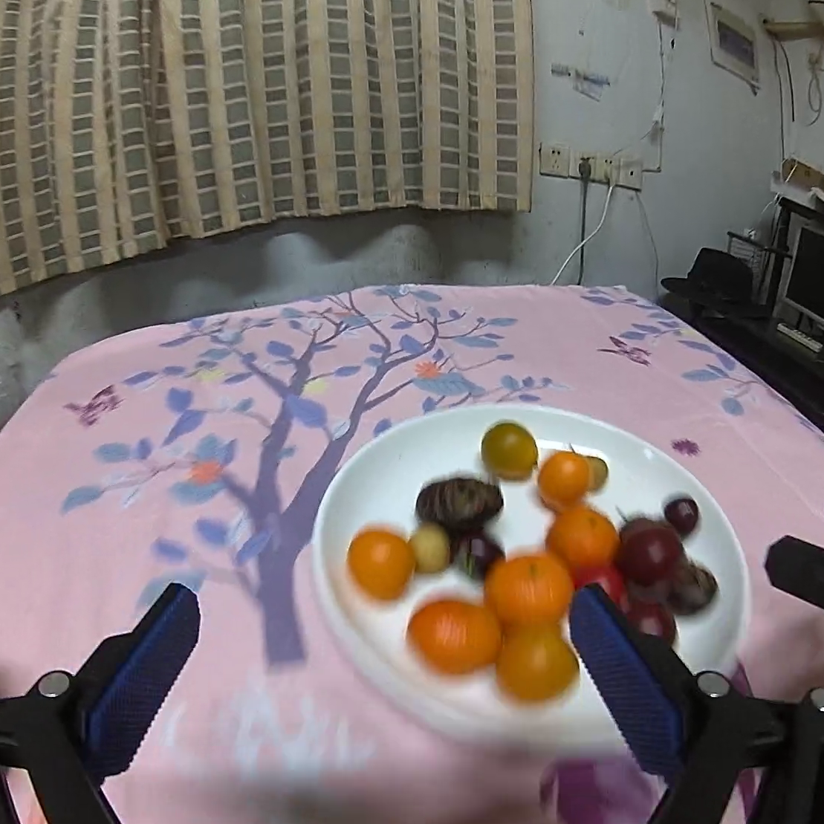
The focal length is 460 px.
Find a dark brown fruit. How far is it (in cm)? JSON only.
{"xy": [461, 504], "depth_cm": 25.9}
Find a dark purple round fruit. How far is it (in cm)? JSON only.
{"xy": [651, 551], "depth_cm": 19.8}
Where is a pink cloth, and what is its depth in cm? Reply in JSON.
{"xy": [287, 803], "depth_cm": 15.5}
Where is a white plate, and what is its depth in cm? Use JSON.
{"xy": [374, 491], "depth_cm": 28.9}
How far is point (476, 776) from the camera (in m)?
0.163
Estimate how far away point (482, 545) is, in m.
0.236
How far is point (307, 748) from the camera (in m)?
0.177
